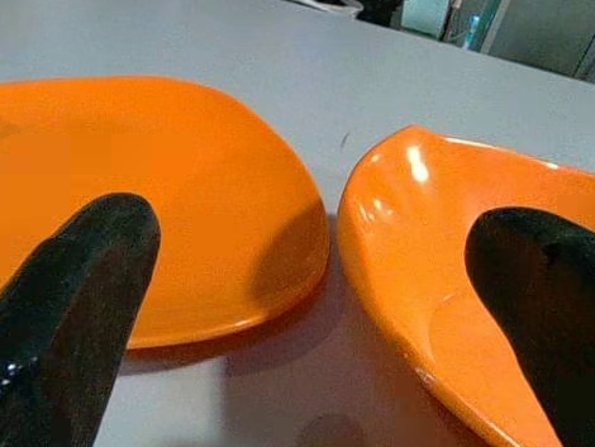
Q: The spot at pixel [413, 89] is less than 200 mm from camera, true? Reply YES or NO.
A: NO
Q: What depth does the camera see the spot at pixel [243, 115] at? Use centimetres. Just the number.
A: 32.0
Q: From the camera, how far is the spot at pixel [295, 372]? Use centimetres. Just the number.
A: 18.5
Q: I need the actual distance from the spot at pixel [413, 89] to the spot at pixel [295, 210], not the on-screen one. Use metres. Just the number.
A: 0.299
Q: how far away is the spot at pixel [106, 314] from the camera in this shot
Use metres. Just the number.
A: 0.076
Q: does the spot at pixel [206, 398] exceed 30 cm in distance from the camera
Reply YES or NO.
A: NO
